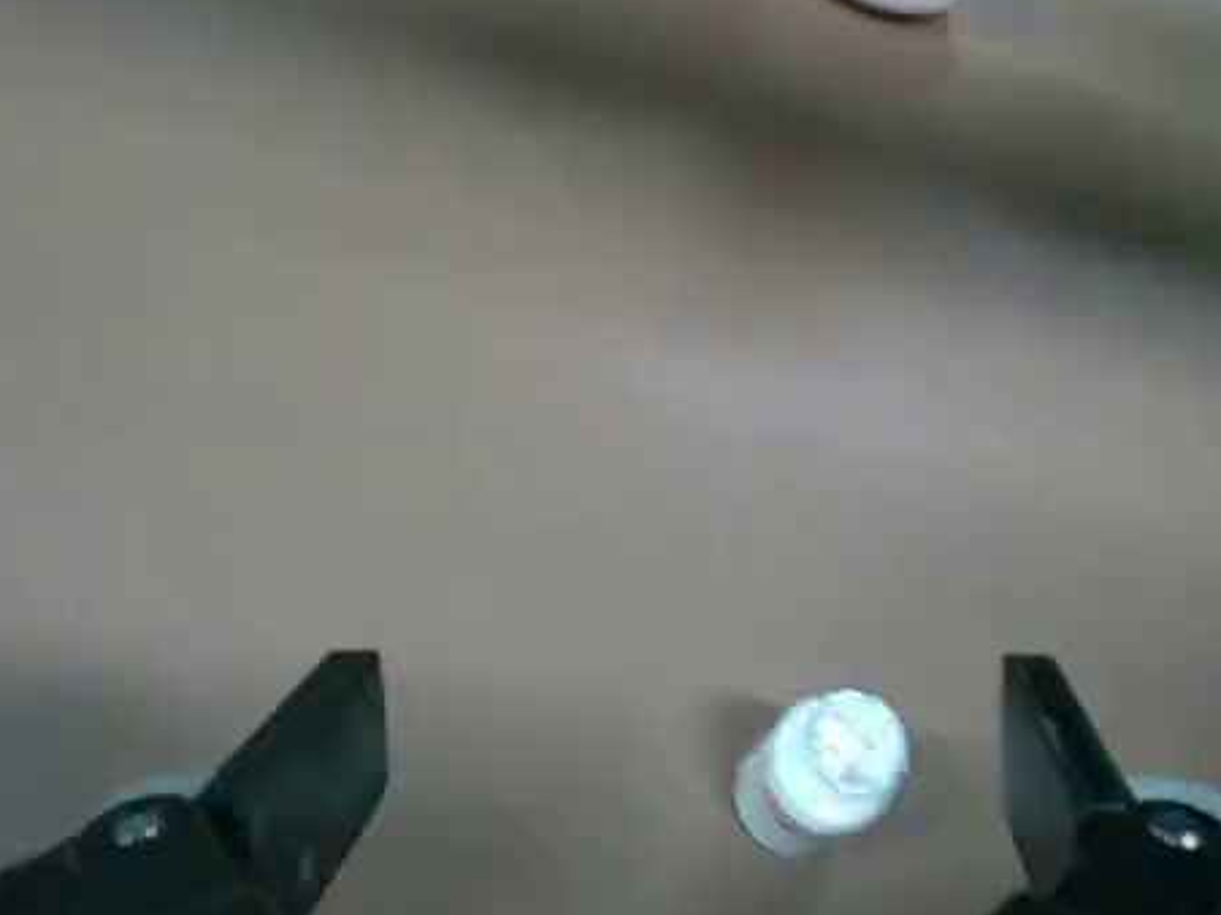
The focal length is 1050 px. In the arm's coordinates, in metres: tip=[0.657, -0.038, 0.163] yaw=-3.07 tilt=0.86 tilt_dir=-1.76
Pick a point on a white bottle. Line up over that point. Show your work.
White bottle: pixel (827, 767)
Spot straight below the gripper: (562, 896)
Gap right in the image ≈ 0.060 m
Gap up in the image ≈ 0.026 m
Image right, in the arm's axes = (cos(yaw), sin(yaw)) = (cos(-3.07), sin(-3.07)) = (-0.997, -0.072)
Image up, in the arm's axes = (-sin(yaw), cos(yaw)) = (0.072, -0.997)
Move = gap right * image right + gap up * image up = 0.060 * (-0.997, -0.072) + 0.026 * (0.072, -0.997) = (-0.058, -0.030) m
New position = tip + move = (0.657, -0.038) + (-0.058, -0.030) = (0.599, -0.068) m
Distance to move = sqrt((-0.058)^2 + (-0.030)^2) = 0.065 m
Lined up already (within 0.02 m)? 0.065 >= 0.02, so no
